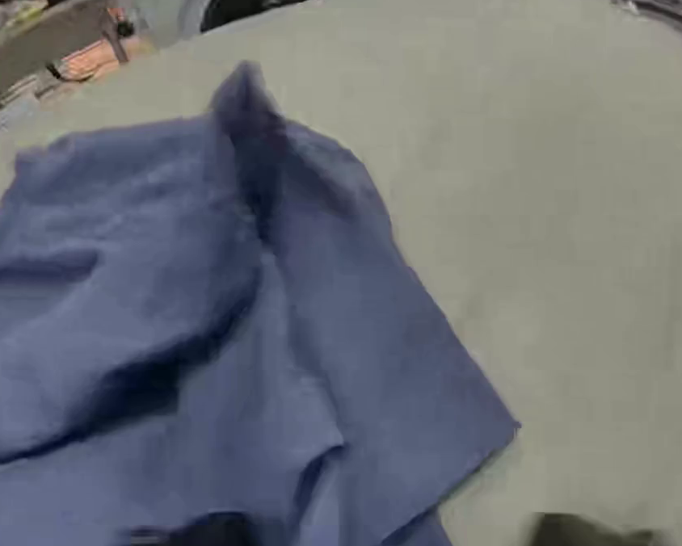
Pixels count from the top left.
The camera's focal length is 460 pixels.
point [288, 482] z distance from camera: 98 mm
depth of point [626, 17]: 432 mm
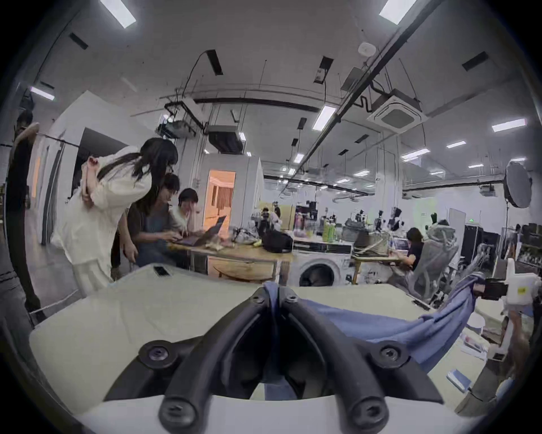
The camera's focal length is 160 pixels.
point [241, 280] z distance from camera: 1349 mm
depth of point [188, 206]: 1516 mm
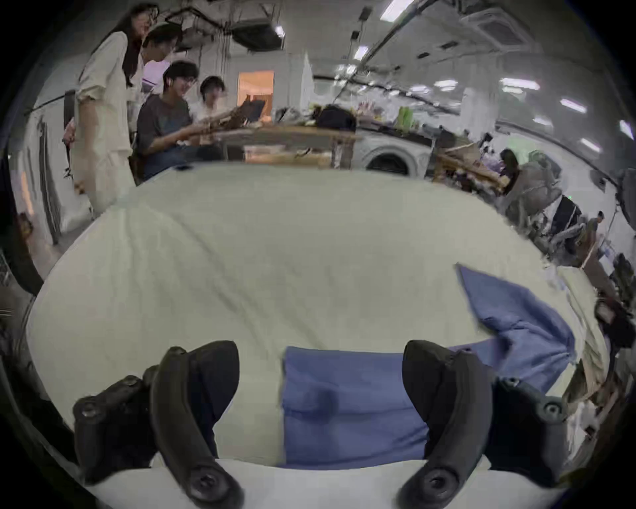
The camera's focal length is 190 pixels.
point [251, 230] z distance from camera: 367 mm
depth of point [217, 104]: 1054 mm
